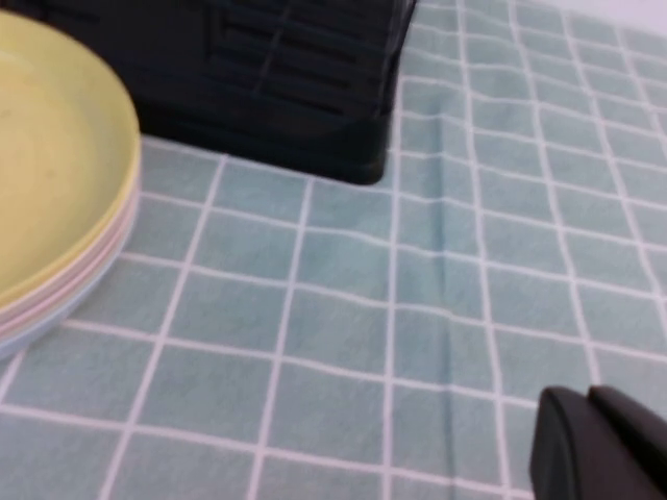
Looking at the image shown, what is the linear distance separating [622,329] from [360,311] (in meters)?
0.134

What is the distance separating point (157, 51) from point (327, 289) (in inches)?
7.29

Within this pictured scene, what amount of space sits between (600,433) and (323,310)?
0.631 feet

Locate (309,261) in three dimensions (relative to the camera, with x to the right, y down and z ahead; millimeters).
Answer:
(-8, 2, 299)

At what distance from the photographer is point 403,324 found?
0.939 ft

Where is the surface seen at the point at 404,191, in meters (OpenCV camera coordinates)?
(0.044, -0.037, 0.348)

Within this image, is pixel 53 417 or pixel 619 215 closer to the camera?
pixel 53 417

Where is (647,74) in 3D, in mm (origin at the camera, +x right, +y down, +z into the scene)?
(259, -148, 511)

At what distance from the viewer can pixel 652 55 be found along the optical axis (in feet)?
1.764

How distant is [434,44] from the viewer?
1.541 feet

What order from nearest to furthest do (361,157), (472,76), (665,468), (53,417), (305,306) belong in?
(665,468) < (53,417) < (305,306) < (361,157) < (472,76)

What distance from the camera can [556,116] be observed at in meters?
0.435

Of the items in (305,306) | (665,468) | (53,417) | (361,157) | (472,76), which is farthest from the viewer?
(472,76)

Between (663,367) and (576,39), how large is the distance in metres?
0.326

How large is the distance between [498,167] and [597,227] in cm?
6.6

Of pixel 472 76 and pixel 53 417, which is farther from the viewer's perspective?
pixel 472 76

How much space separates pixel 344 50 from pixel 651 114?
237 mm

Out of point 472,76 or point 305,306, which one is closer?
point 305,306

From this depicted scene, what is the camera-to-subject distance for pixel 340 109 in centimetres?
36.6

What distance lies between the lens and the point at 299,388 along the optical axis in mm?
254

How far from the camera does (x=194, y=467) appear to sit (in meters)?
0.226

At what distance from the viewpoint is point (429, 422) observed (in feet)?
0.842

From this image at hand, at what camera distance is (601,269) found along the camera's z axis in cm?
34.0
